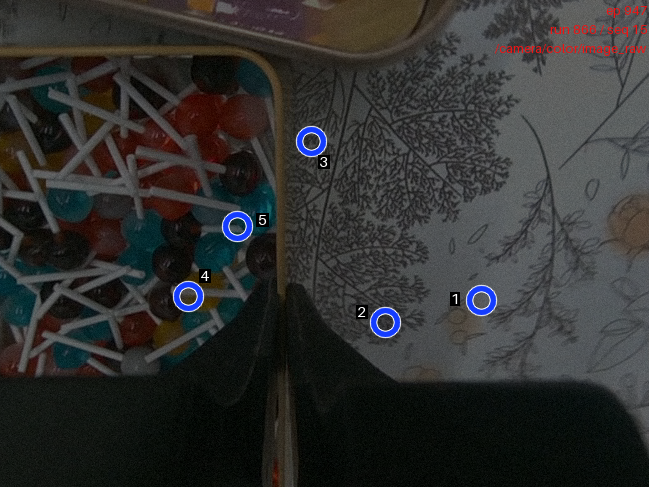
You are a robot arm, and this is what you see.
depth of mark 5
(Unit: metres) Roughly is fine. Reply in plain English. About 0.16 meters.
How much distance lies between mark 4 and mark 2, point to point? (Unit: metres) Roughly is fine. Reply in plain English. Around 0.07 meters.
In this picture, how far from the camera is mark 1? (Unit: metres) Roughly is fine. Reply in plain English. About 0.18 meters from the camera.
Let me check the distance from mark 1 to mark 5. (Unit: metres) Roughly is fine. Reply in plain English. Roughly 0.09 meters.
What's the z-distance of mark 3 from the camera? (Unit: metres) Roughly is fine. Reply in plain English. Around 0.16 meters.
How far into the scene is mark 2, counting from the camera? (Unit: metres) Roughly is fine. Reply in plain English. Estimated at 0.19 meters.
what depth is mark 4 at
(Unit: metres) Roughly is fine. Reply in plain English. Close to 0.17 meters.
